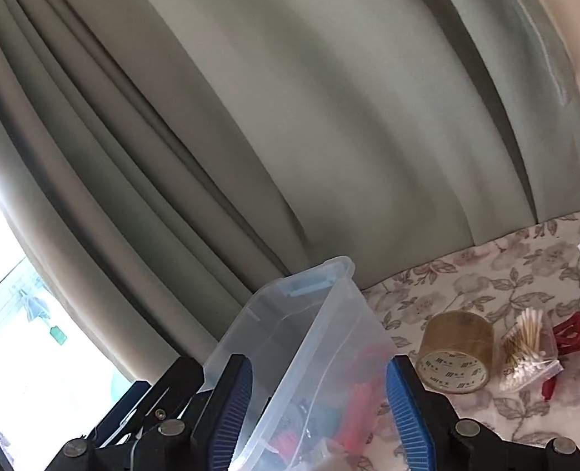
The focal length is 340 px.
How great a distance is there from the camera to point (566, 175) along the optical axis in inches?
14.15

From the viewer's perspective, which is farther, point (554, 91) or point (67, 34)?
point (67, 34)

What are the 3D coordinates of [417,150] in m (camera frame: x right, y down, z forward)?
(0.178, -0.124, 0.454)

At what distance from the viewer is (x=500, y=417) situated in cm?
25.6

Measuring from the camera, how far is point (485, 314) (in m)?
0.386

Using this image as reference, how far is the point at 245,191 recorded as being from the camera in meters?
0.603

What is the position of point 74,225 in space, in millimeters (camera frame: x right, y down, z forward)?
(-309, -22, 424)

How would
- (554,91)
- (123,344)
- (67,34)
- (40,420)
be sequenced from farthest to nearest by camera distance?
(40,420) → (67,34) → (123,344) → (554,91)

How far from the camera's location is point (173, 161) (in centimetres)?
58.4

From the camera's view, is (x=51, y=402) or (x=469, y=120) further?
(x=51, y=402)

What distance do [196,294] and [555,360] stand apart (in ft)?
1.680

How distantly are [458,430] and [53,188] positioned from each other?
528 mm

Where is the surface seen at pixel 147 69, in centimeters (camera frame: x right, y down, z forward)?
(-25.1, -29.5, 51.5)

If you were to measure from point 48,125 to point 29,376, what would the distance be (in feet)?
3.914

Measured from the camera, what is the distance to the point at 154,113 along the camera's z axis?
573 millimetres

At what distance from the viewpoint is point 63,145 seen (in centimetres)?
45.5

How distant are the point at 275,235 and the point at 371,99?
0.310m

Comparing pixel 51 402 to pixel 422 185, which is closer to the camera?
pixel 422 185

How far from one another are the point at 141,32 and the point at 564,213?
0.733 m

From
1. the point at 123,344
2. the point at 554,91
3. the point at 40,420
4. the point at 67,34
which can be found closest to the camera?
the point at 554,91

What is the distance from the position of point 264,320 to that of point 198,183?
0.894 feet

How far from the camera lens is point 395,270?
1.932 ft

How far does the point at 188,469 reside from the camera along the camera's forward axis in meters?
0.063
